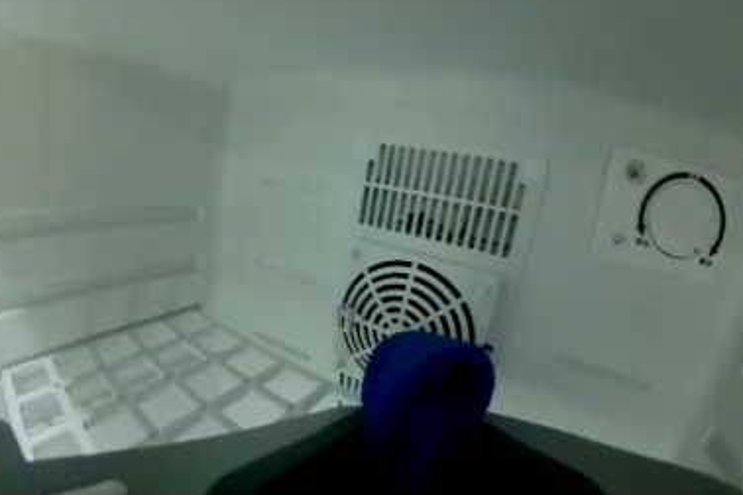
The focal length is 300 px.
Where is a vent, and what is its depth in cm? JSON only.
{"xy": [460, 201], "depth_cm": 14.7}
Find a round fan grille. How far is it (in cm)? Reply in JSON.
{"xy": [400, 295], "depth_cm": 15.8}
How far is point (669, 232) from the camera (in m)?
0.11
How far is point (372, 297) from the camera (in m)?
0.17
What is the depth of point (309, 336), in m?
0.20
